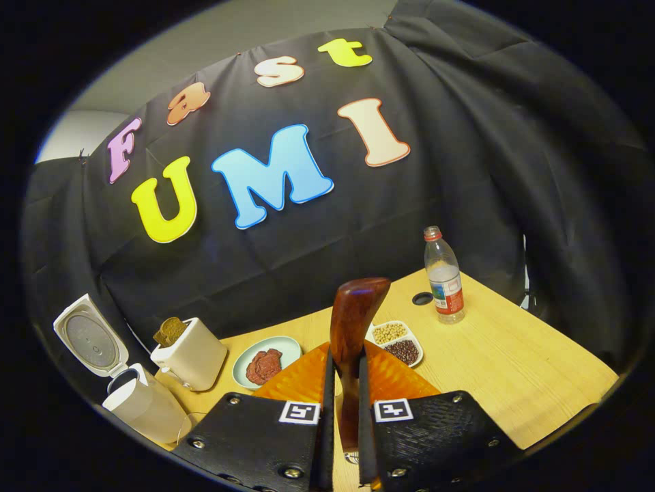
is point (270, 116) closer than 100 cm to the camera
Yes

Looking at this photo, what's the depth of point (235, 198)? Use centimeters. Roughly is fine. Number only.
69

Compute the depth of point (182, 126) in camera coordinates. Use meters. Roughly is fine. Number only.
0.62

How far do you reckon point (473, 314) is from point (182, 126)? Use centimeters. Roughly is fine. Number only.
116

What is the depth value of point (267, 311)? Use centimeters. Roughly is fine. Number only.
78

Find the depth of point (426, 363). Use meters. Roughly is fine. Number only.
0.27

